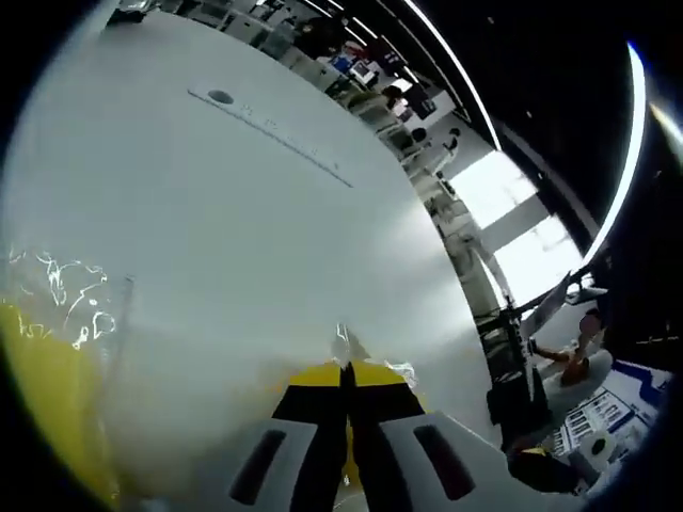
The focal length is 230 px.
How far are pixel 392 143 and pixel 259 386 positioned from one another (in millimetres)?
3081

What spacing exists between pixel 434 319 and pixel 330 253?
22.2 cm

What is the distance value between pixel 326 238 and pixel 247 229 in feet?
0.29

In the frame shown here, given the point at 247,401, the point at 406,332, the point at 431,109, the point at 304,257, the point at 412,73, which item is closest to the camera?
the point at 247,401

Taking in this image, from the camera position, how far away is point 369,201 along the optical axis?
0.38m

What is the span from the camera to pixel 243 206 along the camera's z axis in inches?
6.67

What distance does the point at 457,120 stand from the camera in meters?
5.12

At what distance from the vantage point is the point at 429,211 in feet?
14.41

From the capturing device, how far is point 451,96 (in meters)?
4.53

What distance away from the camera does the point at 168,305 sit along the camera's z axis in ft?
0.30

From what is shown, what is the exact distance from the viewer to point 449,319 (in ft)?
1.28

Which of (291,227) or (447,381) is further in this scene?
(447,381)

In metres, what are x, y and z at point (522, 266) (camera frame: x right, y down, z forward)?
(3.542, 0.201, 3.535)

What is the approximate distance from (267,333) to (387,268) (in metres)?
0.20

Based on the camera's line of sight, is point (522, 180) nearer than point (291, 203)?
No

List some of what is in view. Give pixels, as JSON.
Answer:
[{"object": "block", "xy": [43, 373]}]

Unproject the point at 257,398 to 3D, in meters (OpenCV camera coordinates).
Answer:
(-0.050, 0.081, 0.103)

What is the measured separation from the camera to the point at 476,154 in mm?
4636
